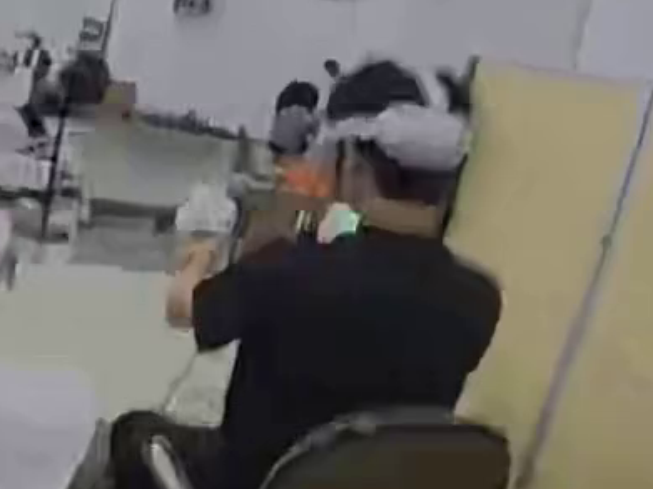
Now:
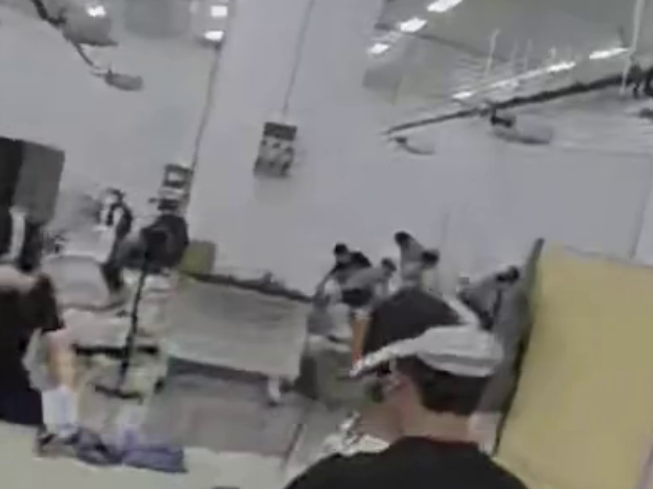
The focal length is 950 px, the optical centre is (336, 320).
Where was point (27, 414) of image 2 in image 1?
out of view
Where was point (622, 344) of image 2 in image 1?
[562, 161]
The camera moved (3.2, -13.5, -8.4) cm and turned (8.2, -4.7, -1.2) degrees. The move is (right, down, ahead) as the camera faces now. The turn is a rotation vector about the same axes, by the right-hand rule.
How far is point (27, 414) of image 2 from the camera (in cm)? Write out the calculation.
Same point in image 1: out of view, so can't triangulate
Estimated depth ≈ 299.8 cm
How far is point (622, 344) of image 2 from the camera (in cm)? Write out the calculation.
Same point in image 1: (562, 161)
Lens distortion: too large to triangulate
Estimated depth ≈ 270.2 cm
